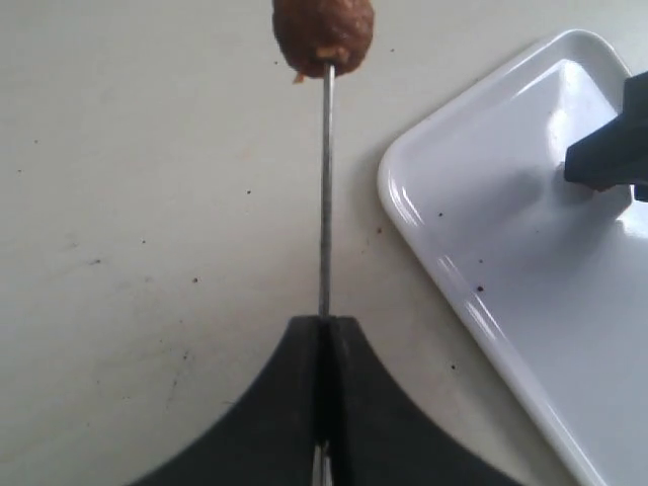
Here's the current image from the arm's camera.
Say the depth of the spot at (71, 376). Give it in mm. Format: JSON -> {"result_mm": 221}
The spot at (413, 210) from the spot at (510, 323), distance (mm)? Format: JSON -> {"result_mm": 83}
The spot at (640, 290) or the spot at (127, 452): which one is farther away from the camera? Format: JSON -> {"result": "spot at (640, 290)"}
